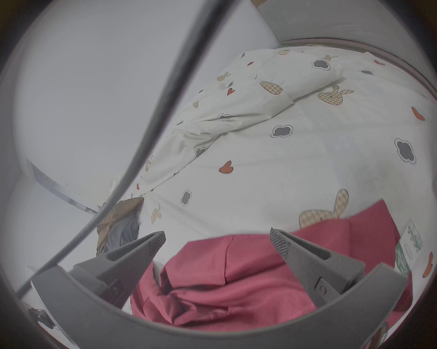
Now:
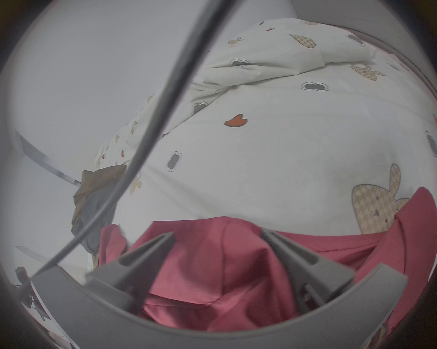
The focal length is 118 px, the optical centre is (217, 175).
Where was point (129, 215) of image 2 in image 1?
hidden
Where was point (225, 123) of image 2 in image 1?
[219, 170]
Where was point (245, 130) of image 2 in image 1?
[232, 176]
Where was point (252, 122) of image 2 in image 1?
[237, 169]
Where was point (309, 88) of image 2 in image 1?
[276, 135]
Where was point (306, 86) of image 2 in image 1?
[275, 132]
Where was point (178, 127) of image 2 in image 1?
[185, 167]
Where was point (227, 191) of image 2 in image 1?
[222, 219]
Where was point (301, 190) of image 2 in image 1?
[264, 217]
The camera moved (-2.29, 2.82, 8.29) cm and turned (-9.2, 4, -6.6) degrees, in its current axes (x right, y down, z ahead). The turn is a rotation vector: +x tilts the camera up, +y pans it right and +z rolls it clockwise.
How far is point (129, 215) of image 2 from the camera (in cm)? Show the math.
In image 1: hidden, so can't triangulate
Estimated depth ≈ 24.5 cm
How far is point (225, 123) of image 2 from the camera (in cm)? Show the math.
In image 1: (219, 170)
Lens distortion: small
With the camera's turn undone = (219, 170) rotated by (9.2, -4, 6.6) degrees = (212, 151)
Shift in y = 151 − 123 = 28 px
Pixels from centre = 151 − 175 = -24 px
Depth = (focal length × move down − pixels from centre × move ahead) / shift = (118 × 2.82 − (-24) × 8.29) / 28 = (332.76 − (-198.96)) / 28 = 531.72 / 28 = 19.0 cm
